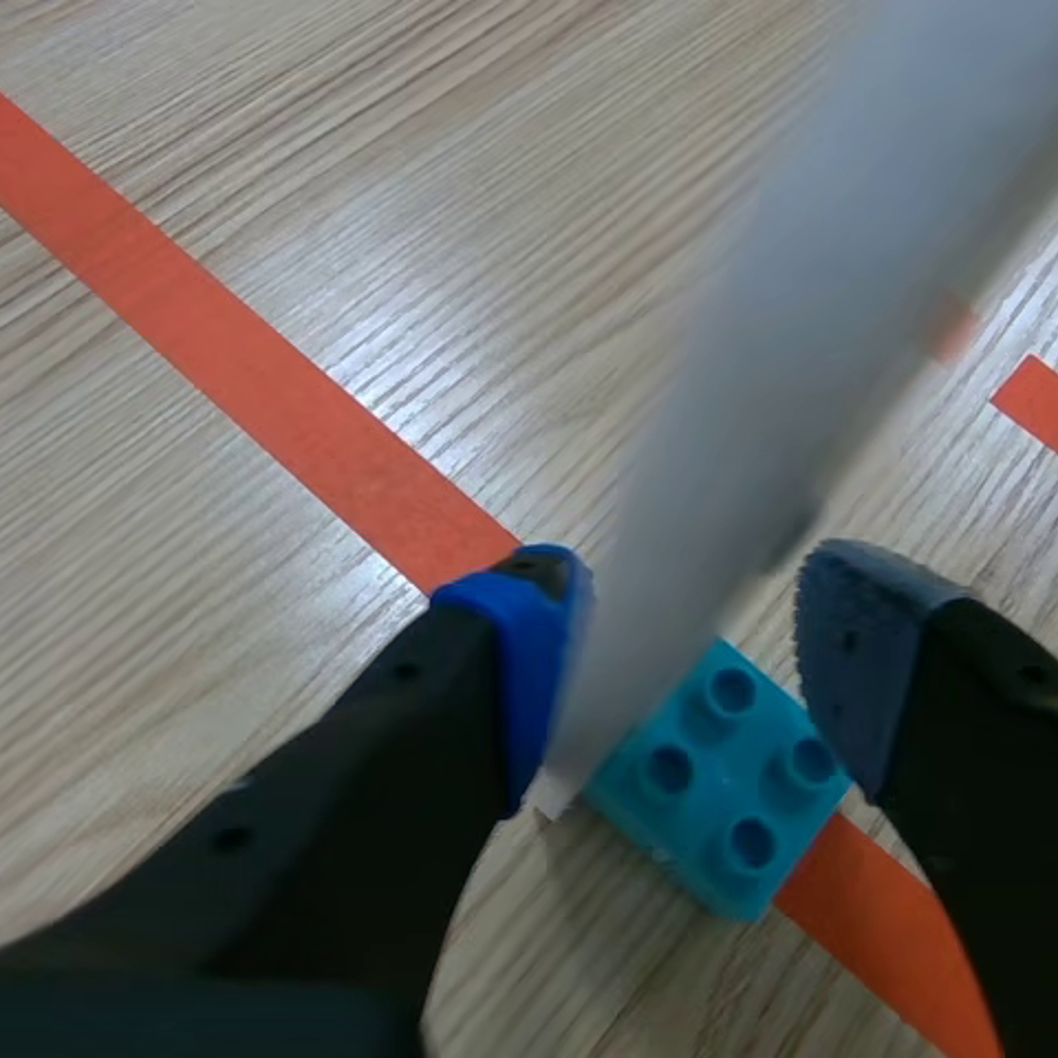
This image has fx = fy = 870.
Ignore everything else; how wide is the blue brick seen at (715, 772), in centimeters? Approx. 3.1 cm.
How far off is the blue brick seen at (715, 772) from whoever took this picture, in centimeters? Approx. 13.4 cm.
